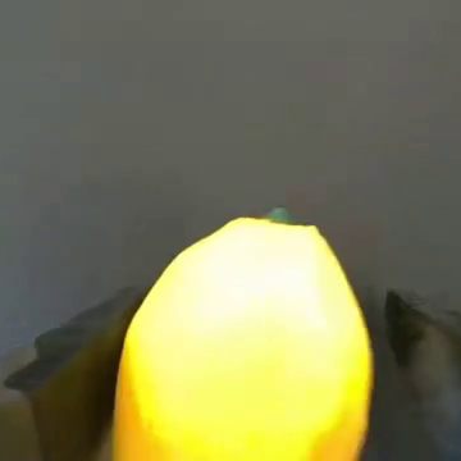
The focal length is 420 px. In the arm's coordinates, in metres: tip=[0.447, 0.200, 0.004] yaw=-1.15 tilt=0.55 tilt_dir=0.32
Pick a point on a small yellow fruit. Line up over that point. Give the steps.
Small yellow fruit: pixel (246, 336)
Spot straight below the gripper: (266, 307)
Offset right in the image ≈ -0.008 m
Offset up in the image ≈ -0.006 m
Image right, in the arm's axes = (cos(yaw), sin(yaw)) = (cos(-1.15), sin(-1.15)) = (0.408, -0.913)
Image up, in the arm's axes = (-sin(yaw), cos(yaw)) = (0.913, 0.408)
Move = offset right · image right + offset up · image up = -0.008 · (0.408, -0.913) + (-0.006) · (0.913, 0.408) = (-0.009, 0.005) m
Goal = tip + move = (0.447, 0.200) + (-0.009, 0.005) = (0.438, 0.205) m
Distance to move = √((-0.009)² + 0.005²) = 0.010 m
Lined up to begin with (within 0.02 m)? 0.010 < 0.02, so yes
